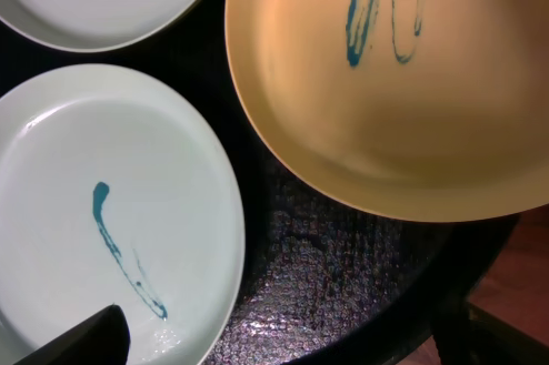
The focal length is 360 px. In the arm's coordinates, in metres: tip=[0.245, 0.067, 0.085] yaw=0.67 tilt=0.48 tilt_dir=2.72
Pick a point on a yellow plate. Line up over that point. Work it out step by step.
Yellow plate: pixel (438, 107)
Where the gripper would land: (313, 265)
Error right in the picture ≈ 0.055 m
Error up in the picture ≈ 0.074 m
Picture right, in the arm's axes = (cos(yaw), sin(yaw)) = (cos(0.67), sin(0.67)) = (0.784, 0.621)
Picture up, in the arm's axes = (-sin(yaw), cos(yaw)) = (-0.621, 0.784)
Move = error right * picture right + error up * picture up = 0.055 * (0.784, 0.621) + 0.074 * (-0.621, 0.784) = (-0.003, 0.092) m
New position = tip + move = (0.245, 0.067) + (-0.003, 0.092) = (0.242, 0.159) m
Length of the move = sqrt((-0.003)^2 + 0.092^2) = 0.092 m
Lined up before moving (within 0.02 m)? 0.092 >= 0.02, so no
